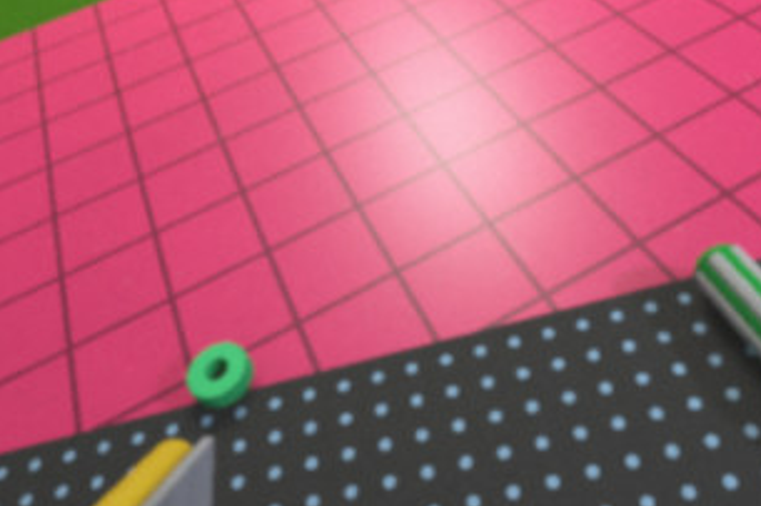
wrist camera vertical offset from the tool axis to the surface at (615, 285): 0.3 inches up.
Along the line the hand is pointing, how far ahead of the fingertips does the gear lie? Approx. 6.2 inches.
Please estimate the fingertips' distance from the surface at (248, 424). Approx. 6.6 inches.
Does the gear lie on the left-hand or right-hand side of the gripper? Left.
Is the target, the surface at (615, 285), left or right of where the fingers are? Right.
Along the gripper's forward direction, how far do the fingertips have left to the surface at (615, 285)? Approx. 6.1 inches.
